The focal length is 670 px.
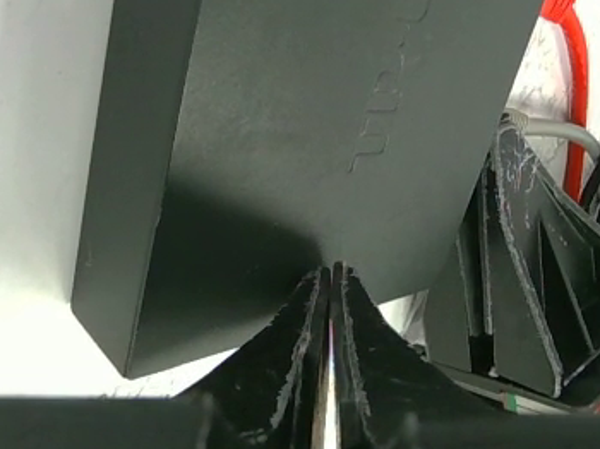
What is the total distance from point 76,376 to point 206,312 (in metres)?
0.04

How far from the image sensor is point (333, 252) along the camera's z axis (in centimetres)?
14.9

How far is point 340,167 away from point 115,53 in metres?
0.05

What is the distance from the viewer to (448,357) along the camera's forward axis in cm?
22.0

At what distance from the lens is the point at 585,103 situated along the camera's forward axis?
0.821 feet

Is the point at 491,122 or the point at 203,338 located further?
the point at 491,122

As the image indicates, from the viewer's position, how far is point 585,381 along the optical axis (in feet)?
0.65

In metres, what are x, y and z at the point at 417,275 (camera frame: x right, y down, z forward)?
(0.032, 0.014, 0.182)

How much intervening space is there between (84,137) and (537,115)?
17.2cm

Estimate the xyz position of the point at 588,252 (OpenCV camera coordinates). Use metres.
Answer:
(0.098, 0.010, 0.224)

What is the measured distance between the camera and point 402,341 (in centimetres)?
10.2

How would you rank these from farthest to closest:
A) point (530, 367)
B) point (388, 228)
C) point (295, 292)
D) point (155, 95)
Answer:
point (530, 367) → point (388, 228) → point (295, 292) → point (155, 95)

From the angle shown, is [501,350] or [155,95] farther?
[501,350]

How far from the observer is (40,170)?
12.3 centimetres

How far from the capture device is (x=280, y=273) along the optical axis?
141 mm

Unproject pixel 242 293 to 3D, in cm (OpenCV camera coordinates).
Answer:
(-1.1, 1.4, 13.6)

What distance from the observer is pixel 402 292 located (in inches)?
7.13

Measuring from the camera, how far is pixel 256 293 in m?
0.14

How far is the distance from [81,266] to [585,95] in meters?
0.20

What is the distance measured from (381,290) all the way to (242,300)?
4.9 centimetres

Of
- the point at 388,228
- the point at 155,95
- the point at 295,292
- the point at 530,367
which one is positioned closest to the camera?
the point at 155,95

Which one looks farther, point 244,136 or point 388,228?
point 388,228

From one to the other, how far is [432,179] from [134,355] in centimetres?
8.1
